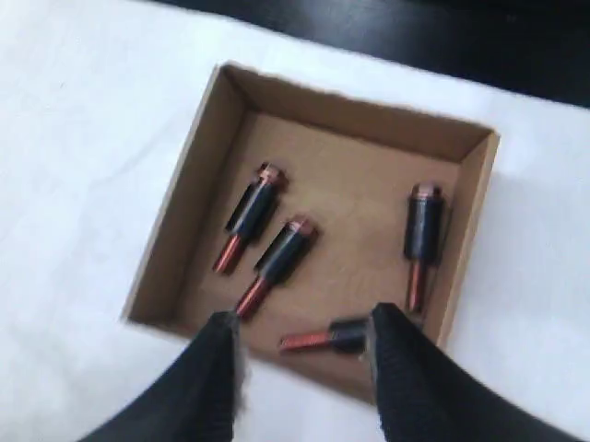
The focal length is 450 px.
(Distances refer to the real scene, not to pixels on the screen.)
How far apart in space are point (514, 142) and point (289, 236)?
14.3 centimetres

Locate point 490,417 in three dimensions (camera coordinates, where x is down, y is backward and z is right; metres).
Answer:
(0.032, -0.068, 0.029)

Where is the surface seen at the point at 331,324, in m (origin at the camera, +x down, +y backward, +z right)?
(0.072, -0.265, 0.019)

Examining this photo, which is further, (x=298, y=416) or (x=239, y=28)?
(x=239, y=28)

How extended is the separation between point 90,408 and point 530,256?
10.30 inches

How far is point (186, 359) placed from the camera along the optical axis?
0.296 ft

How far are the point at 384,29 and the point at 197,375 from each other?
11.07 inches

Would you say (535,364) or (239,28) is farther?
(239,28)

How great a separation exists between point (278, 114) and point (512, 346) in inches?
7.52

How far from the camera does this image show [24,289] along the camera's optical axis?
0.904 feet

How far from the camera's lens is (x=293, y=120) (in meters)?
0.293

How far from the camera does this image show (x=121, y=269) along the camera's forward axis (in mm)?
275

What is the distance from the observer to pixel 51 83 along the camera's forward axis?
300 millimetres

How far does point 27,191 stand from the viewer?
288 mm

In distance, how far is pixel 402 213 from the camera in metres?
0.276

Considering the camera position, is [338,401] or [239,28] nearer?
[338,401]

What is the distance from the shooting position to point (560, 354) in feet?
0.798

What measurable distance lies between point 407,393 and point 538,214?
0.212 metres

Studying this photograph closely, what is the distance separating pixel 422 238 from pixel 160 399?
20.6 centimetres

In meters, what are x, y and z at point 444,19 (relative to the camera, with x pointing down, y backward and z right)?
(-0.123, -0.308, 0.098)

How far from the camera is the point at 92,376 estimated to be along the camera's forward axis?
0.860 ft
